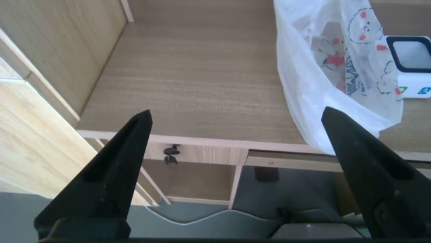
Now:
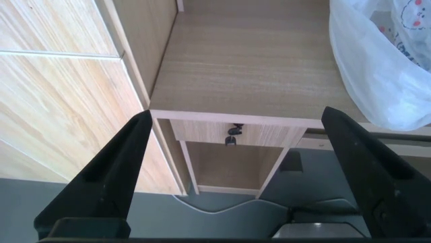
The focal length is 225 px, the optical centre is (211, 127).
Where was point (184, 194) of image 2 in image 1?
[155, 205]
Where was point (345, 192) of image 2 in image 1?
[318, 202]
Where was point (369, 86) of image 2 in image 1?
[301, 107]
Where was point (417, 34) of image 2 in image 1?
[362, 49]
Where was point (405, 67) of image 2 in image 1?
[327, 90]
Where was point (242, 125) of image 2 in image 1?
[177, 146]
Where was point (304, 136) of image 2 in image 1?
[250, 155]
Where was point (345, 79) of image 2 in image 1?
[286, 97]
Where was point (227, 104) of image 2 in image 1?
[158, 123]
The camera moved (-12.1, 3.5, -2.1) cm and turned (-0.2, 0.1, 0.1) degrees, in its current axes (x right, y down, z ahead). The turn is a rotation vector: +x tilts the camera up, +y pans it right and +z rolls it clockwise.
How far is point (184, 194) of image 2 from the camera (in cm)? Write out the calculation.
In image 1: (155, 205)
Lens distortion: small
Without the rotation = (155, 205) rotated by (0.2, -0.1, -0.1) degrees = (155, 204)
Disparity in x = 155 - 184 = -29 px
Pixels from centre = 155 - 211 = -56 px
Depth = (focal length * move right - pixels from centre * move ahead) / disparity = (225 * (-12.1) - (-56) * (-2.1)) / (-29) = (-2722.5 - 117.6) / (-29) = -2840.1 / (-29) = 97.9 cm
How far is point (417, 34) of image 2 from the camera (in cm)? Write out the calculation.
In image 1: (362, 49)
Lens distortion: small
Without the rotation = (362, 49) rotated by (0.2, -0.1, -0.1) degrees = (361, 48)
Disparity in x = 361 - 417 = -56 px
Pixels from centre = 361 - 211 = 150 px
Depth = (focal length * move right - pixels from centre * move ahead) / disparity = (225 * (-12.1) - 150 * (-2.1)) / (-56) = (-2722.5 - (-315)) / (-56) = -2407.5 / (-56) = 43.0 cm
